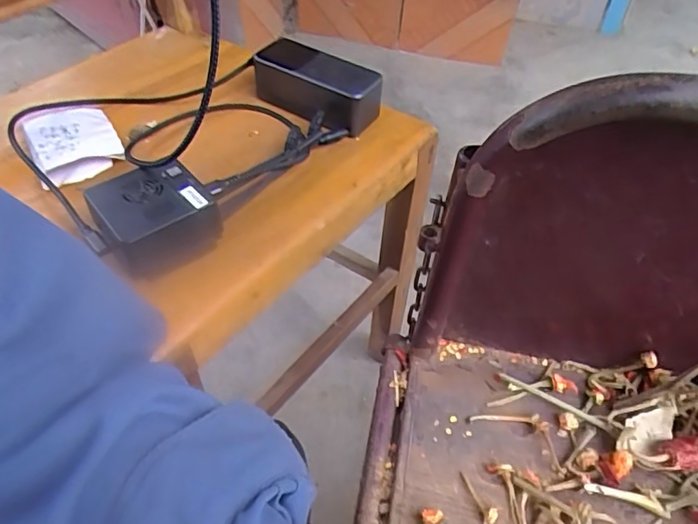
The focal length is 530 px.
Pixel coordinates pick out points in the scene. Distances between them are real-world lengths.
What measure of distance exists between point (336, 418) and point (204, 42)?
55.8 centimetres

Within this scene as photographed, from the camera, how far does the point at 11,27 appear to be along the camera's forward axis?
62.36 inches

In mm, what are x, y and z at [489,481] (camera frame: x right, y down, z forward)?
(86, 135, 328)

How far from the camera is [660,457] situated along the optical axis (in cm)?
32.7

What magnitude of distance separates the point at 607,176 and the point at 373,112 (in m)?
0.334

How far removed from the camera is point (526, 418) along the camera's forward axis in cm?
35.3

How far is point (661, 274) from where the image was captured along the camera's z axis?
11.97 inches

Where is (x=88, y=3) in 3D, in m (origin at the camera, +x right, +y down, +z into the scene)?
(-0.641, -0.636, 1.313)

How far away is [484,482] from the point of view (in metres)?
0.327

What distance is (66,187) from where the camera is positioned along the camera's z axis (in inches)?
18.49

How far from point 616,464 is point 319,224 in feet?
0.930

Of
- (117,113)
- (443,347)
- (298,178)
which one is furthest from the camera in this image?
(117,113)

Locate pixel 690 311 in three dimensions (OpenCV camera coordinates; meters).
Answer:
(0.209, 0.030, 0.327)

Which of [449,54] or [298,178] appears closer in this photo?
[298,178]

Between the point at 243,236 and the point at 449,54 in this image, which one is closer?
the point at 243,236

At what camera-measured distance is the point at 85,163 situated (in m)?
0.483

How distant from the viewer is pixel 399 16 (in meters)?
1.433

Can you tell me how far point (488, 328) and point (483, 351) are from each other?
1.9 cm

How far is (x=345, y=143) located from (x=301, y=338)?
41.8cm

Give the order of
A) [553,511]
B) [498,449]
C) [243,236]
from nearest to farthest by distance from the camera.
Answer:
[553,511] → [498,449] → [243,236]

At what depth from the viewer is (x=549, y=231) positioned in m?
0.297

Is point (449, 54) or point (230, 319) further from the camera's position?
point (449, 54)

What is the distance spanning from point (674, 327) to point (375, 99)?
352 millimetres
